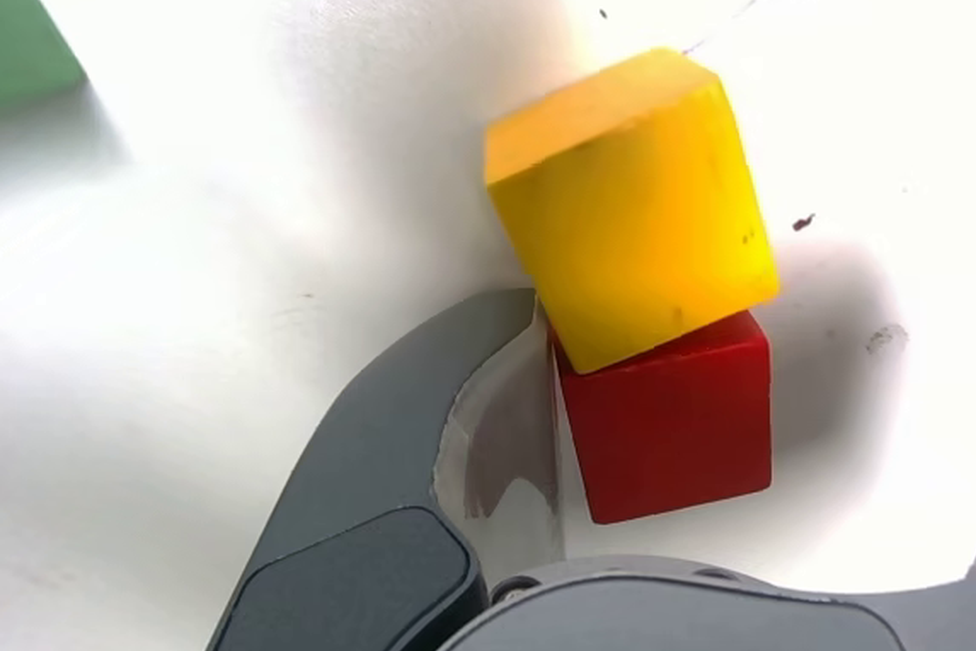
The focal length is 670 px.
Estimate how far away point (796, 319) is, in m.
0.168
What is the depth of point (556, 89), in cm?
13.4
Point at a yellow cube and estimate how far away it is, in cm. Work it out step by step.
Pixel: (619, 178)
Endpoints: (518, 255), (743, 160)
Apparent size = √((743 - 518)² + (255 - 160)²) = 244 px
True size ≈ 3.7 cm
Distance from the camera = focal length · true size / apparent size = 670 · 3.7 / 244 = 10.2 cm
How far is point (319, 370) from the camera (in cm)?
16.5
